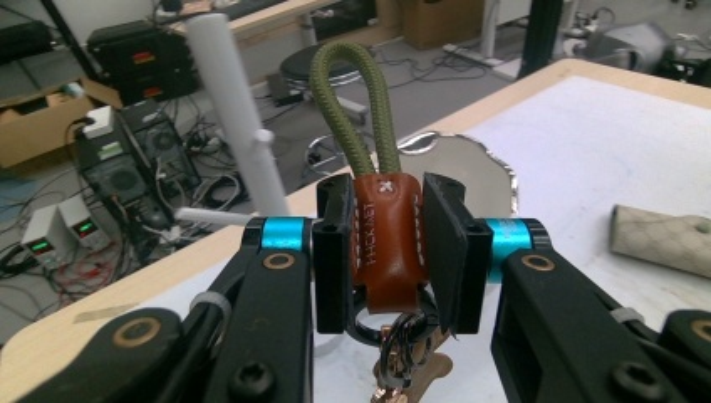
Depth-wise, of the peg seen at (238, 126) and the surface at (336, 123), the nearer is the surface at (336, 123).
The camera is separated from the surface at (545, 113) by 55.9 centimeters.
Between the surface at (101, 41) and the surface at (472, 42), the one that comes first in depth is the surface at (101, 41).
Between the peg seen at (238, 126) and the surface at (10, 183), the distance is 234.7 centimeters.
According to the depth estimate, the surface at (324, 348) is 30.4 centimeters from the camera.
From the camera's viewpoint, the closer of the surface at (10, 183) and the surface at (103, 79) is the surface at (10, 183).
